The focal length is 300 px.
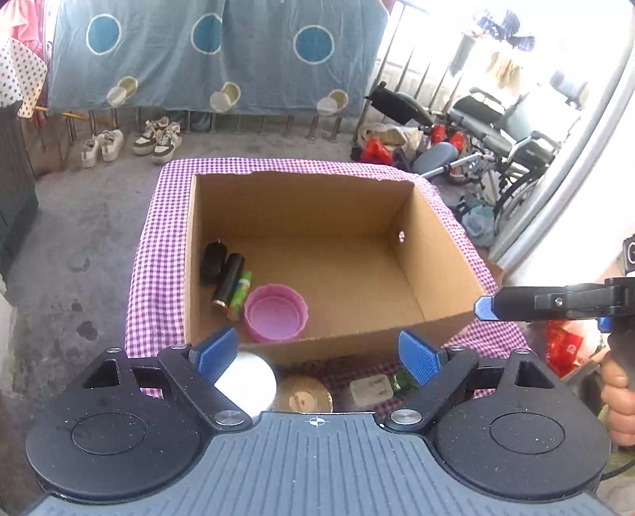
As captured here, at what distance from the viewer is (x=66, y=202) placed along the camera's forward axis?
89.9 cm

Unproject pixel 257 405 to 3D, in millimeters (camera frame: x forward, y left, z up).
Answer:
(176, 40, -94)

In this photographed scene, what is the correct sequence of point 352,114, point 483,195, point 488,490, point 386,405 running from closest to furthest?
point 488,490 → point 386,405 → point 483,195 → point 352,114

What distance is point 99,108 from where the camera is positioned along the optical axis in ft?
3.471

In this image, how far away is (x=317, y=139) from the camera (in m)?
1.665

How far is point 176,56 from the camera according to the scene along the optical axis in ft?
3.351

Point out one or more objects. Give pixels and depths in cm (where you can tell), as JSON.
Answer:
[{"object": "gold lid", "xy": [304, 395], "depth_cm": 24.6}, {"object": "purple checked cloth", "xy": [159, 238], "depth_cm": 36.6}, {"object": "wheelchair", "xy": [504, 135]}, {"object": "hanging blue sheet", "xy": [214, 56], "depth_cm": 109.0}, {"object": "dark bottle", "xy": [228, 282], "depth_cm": 32.9}, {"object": "white plug", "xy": [371, 391], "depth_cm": 26.0}]

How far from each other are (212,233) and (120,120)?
4.723 feet

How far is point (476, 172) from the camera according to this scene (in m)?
1.092

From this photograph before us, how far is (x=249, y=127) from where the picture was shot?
4.945 feet

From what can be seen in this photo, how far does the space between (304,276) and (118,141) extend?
1.374 meters

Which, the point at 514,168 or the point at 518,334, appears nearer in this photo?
the point at 518,334

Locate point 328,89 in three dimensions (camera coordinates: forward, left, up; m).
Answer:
(1.384, -0.050, 0.911)

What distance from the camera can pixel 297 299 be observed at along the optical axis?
33.1cm

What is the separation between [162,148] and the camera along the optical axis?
1.171 metres

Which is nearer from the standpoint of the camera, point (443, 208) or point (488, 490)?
point (488, 490)

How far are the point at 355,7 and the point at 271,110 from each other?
71.3 cm

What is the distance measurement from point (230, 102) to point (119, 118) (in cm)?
63.5
